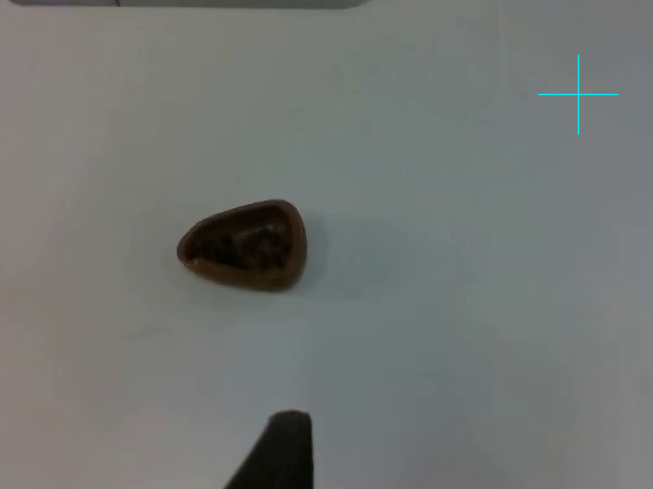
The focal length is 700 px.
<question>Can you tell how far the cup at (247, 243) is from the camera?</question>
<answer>53.4 centimetres</answer>
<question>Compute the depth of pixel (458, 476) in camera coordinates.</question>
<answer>42.9 centimetres</answer>
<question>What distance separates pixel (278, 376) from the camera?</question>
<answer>47.6 centimetres</answer>
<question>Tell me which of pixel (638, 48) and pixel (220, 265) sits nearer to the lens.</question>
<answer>pixel (220, 265)</answer>
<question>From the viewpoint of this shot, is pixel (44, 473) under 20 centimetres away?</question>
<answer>no</answer>
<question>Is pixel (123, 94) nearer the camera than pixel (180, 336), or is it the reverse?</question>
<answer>pixel (180, 336)</answer>
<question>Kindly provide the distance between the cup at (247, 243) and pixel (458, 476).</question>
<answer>22.6 centimetres</answer>
